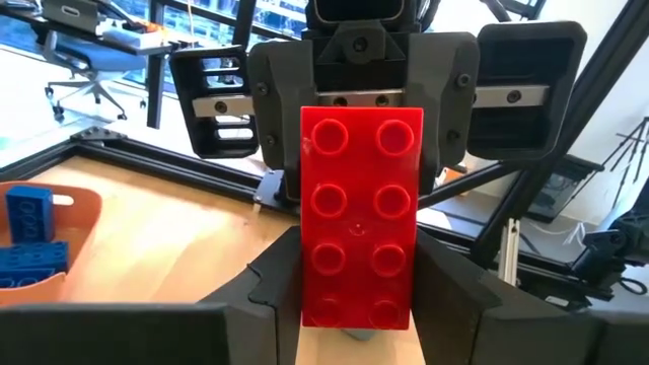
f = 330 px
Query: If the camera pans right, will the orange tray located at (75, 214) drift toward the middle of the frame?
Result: no
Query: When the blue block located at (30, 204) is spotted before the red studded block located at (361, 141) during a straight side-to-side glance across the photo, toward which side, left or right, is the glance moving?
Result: right
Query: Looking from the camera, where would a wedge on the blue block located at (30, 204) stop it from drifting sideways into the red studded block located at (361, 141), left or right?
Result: right
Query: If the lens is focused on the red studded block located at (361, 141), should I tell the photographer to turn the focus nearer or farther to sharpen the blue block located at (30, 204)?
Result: farther
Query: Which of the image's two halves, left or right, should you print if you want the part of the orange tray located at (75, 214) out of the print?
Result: right
